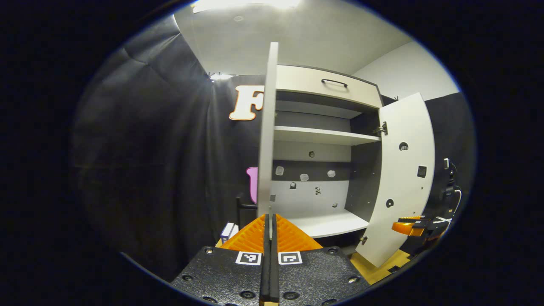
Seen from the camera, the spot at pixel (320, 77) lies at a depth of 435mm.
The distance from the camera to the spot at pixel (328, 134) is 437mm.
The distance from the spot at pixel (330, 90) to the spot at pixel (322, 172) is 479mm.
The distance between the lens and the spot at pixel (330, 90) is 425mm.
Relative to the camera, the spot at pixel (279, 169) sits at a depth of 716mm.
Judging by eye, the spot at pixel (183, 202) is 554mm from the camera.
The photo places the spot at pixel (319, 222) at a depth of 547mm.
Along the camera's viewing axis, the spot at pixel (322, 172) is 704mm out.
